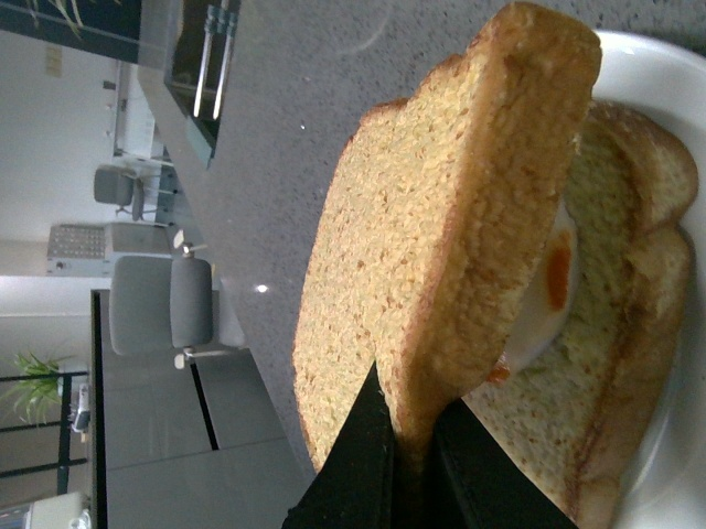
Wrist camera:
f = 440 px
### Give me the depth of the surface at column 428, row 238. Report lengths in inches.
3.0 inches.

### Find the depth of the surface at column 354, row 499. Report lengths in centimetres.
6.1 centimetres.

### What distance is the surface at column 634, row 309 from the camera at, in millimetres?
117 millimetres.

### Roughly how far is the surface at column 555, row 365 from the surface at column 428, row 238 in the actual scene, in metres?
0.074 metres.

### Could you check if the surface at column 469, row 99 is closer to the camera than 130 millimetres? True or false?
True.

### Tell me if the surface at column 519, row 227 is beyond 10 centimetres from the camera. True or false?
False.

